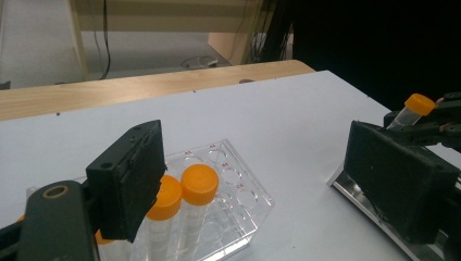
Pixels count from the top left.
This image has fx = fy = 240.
Q1. What's the minimum gripper opening that fits around the orange cap at (199, 178), in centimeters? A rough figure will do.
A1. 2 centimeters

Q2. depth of the orange cap at (199, 178)
[centimeters] A rough figure will do.
A2. 13 centimeters

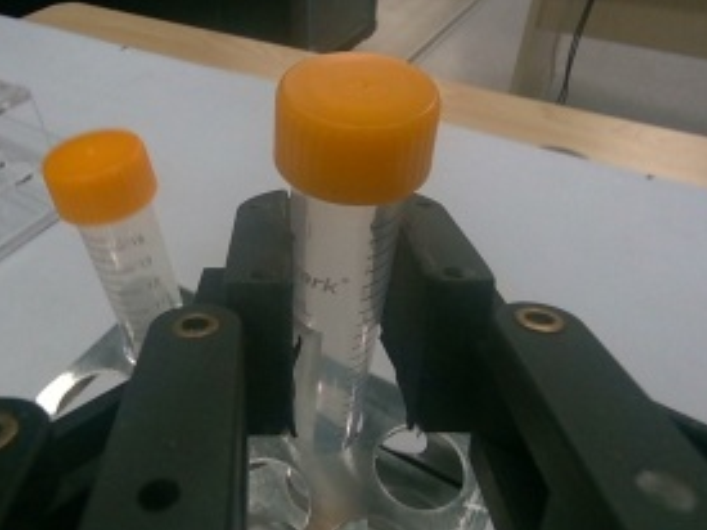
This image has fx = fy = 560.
Q3. depth of the orange-capped tube at (96, 168)
[centimeters] A rough figure will do.
A3. 11 centimeters

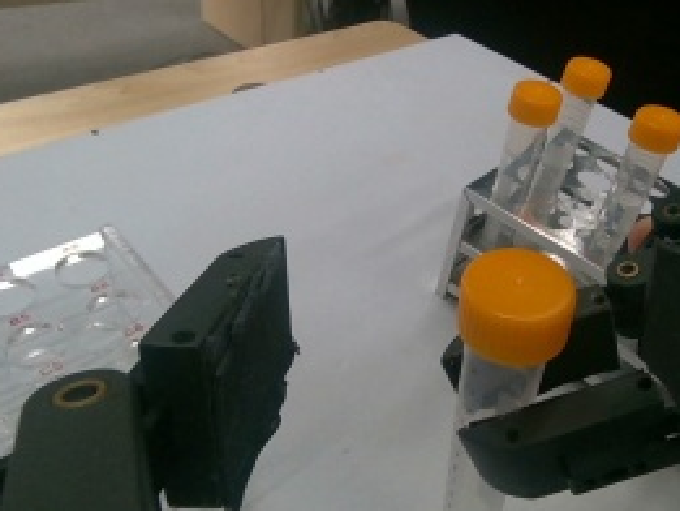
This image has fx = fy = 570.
Q4. depth of the orange cap at (517, 298)
[centimeters] A rough figure will do.
A4. 10 centimeters

